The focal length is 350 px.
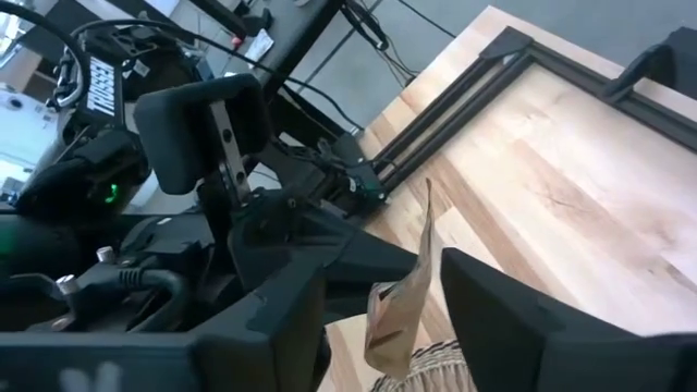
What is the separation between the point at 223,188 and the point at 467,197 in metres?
0.422

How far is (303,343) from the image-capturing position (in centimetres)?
7.8

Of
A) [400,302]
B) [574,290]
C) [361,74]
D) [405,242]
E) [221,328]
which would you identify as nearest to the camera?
[221,328]

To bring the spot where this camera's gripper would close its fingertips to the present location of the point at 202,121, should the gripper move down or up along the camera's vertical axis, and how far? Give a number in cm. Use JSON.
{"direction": "up", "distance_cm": 5.1}

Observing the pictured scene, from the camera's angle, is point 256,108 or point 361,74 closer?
point 256,108

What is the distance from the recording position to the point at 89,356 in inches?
1.41

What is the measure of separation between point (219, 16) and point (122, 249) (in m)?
0.860

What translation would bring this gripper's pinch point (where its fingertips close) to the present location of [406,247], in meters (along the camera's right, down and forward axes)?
(0.078, 0.058, 0.442)

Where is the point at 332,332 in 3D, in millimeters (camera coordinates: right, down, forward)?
(-28, 222, 583)

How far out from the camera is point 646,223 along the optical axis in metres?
0.364

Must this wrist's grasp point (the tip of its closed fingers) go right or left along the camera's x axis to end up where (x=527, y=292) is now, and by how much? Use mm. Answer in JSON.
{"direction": "right", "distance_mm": 27}

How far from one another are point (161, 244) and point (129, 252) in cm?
2.2

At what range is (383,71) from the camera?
217.0cm

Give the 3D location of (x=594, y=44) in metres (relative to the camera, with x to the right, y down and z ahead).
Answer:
(0.985, -0.624, 1.404)

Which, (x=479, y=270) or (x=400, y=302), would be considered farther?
(x=400, y=302)

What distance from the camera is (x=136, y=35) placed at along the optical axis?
1.290 ft

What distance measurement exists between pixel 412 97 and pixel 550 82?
0.804 ft

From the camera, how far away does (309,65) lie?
2724 mm

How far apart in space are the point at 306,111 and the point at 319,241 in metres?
0.843

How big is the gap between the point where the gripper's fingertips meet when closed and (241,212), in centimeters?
8.3

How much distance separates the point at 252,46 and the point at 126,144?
32.07 inches

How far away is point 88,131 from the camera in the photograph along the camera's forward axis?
0.253 metres

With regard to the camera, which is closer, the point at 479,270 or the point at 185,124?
the point at 479,270

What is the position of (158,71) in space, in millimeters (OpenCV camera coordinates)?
(-216, -144, 394)

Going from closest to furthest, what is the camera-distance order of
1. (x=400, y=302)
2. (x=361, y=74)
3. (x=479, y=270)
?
(x=479, y=270) < (x=400, y=302) < (x=361, y=74)

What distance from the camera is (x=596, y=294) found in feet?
1.209

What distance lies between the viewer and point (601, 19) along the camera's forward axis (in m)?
1.430
